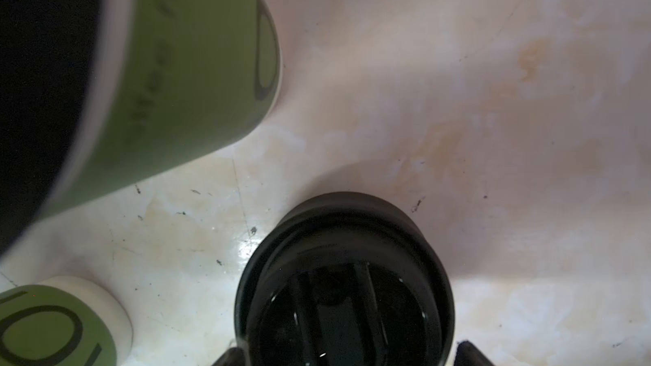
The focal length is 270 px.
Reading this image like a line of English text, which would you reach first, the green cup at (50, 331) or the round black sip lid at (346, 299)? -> the green cup
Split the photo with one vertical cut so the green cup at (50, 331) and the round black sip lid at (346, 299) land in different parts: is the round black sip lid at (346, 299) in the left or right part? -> right
